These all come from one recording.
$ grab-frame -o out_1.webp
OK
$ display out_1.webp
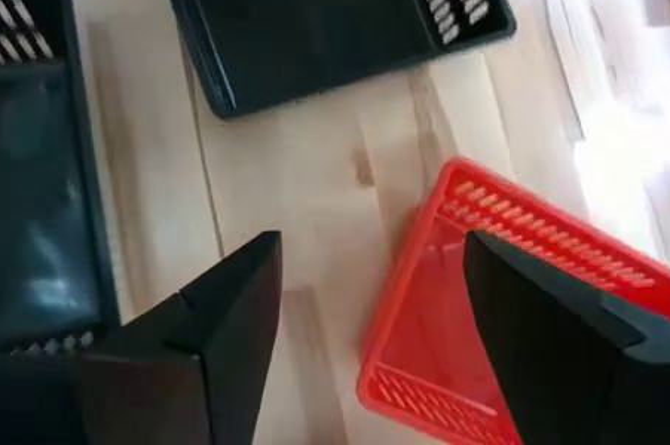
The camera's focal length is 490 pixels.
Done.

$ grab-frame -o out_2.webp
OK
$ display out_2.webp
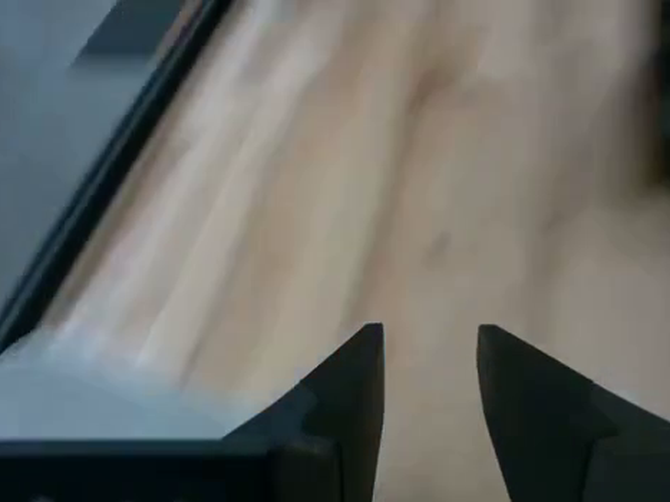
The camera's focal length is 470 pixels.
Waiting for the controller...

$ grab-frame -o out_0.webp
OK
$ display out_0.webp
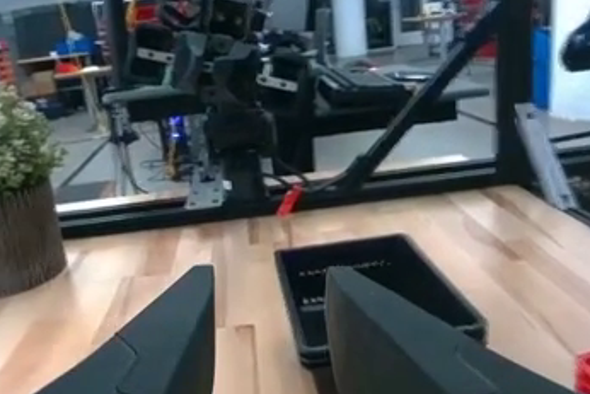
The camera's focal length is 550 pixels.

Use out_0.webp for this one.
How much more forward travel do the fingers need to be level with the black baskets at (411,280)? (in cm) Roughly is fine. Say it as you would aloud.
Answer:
Twenty-eight centimetres.
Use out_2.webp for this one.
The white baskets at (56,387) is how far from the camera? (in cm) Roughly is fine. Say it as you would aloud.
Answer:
Thirty-three centimetres.
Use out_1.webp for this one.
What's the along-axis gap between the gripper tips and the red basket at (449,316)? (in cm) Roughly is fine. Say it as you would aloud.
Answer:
Twelve centimetres.
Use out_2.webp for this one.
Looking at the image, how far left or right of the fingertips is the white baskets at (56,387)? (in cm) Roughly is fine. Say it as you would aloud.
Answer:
Twenty-five centimetres to the left.
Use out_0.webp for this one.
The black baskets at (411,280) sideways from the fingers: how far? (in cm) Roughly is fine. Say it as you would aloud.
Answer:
Fourteen centimetres to the right.
